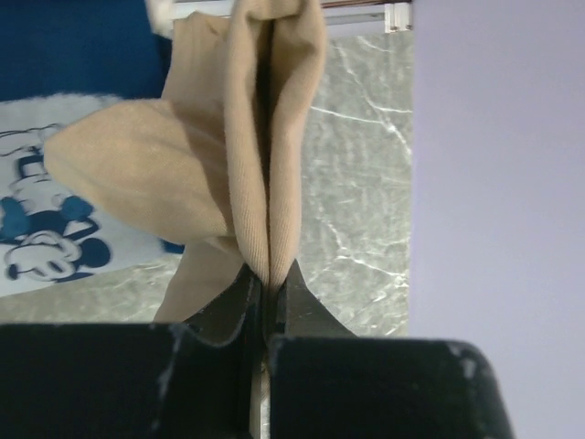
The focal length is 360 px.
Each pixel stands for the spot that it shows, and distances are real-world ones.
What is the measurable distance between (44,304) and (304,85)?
1.336 feet

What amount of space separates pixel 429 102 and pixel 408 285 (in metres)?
0.346

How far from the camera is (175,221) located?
168 mm

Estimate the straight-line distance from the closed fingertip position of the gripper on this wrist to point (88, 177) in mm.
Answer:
95

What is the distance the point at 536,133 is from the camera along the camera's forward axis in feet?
1.377

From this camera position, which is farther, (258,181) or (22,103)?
(22,103)

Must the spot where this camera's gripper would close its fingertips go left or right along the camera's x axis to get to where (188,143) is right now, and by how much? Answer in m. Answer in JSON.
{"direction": "left", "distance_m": 0.042}

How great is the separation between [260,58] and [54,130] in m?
0.203

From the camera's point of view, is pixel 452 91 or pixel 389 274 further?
pixel 389 274

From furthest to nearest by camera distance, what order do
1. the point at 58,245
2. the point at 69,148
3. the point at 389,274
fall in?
the point at 389,274 → the point at 58,245 → the point at 69,148

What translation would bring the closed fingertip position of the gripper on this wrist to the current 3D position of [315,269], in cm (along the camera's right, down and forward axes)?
(4.5, 5.7, 41.9)

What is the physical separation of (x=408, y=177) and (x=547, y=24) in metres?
0.276

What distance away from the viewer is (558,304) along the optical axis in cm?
45.6

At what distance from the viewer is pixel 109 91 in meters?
0.270

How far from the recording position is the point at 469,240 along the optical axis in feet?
1.804

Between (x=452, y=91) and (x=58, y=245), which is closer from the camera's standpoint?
(x=58, y=245)

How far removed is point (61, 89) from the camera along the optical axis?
25.7cm

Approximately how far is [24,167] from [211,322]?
257 mm

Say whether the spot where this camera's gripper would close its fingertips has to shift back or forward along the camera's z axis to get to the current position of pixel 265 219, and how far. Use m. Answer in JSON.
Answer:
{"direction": "back", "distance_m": 0.025}

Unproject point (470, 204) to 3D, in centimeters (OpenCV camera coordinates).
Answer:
(26.7, -2.6, 53.0)

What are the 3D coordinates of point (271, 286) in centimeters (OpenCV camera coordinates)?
(-0.6, 2.0, 11.0)

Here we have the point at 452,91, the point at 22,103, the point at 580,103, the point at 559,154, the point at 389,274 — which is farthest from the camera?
the point at 389,274

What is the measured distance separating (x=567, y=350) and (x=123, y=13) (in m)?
0.620

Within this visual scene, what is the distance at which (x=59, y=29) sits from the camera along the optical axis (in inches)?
10.00

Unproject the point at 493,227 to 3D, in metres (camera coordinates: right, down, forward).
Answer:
(0.289, 0.008, 0.508)

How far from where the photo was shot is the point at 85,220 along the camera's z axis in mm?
280

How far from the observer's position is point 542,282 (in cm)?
46.7
